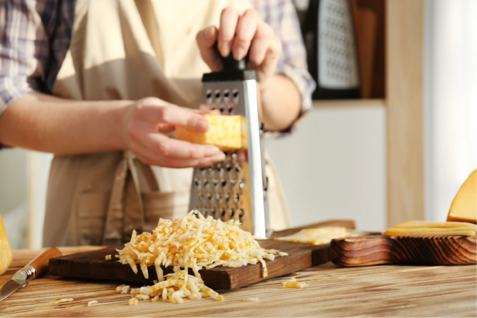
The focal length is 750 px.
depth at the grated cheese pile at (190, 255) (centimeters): 79.8
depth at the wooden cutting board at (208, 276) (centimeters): 78.7
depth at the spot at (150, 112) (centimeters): 97.8
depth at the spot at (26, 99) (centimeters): 111.8
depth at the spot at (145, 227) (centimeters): 115.3
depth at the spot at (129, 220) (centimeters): 115.1
